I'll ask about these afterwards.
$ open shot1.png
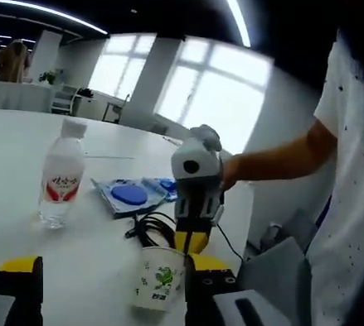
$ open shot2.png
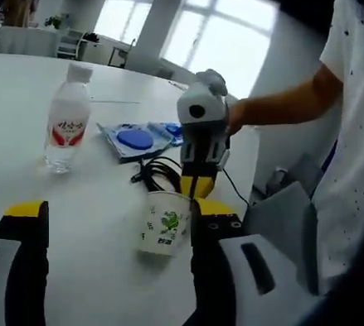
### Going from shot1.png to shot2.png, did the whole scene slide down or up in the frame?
Up.

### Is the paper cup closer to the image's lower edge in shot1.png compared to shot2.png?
Yes.

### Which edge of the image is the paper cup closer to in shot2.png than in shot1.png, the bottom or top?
Top.

